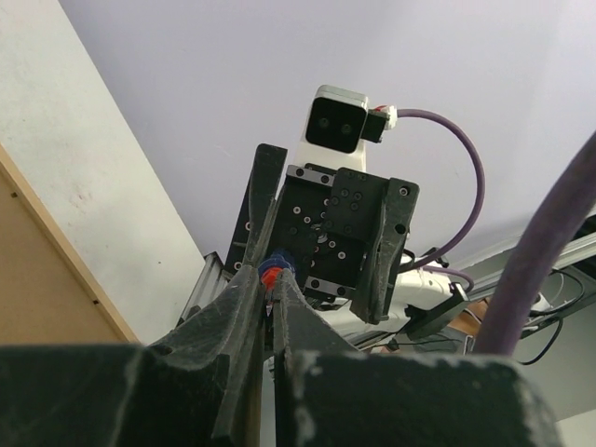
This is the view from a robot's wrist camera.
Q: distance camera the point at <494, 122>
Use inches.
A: 31 inches
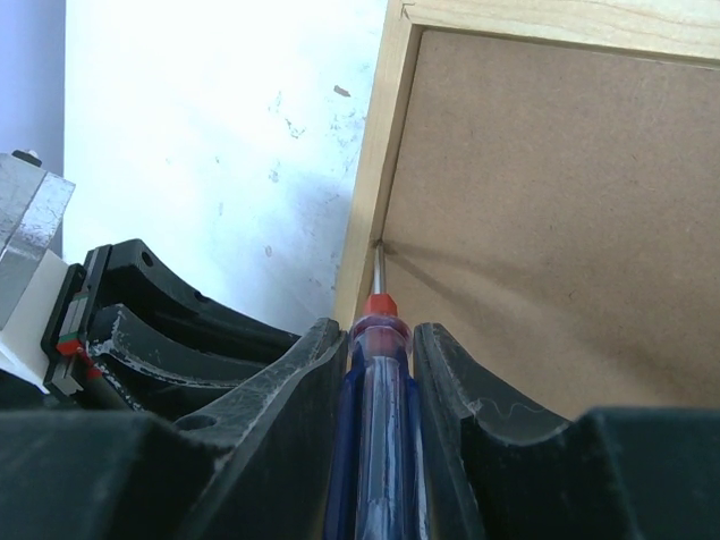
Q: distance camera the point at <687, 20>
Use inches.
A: 5 inches
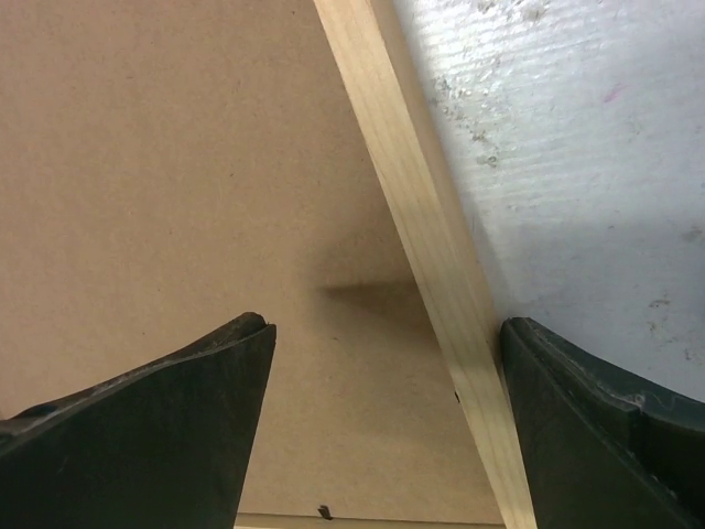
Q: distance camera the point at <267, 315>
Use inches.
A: 7 inches
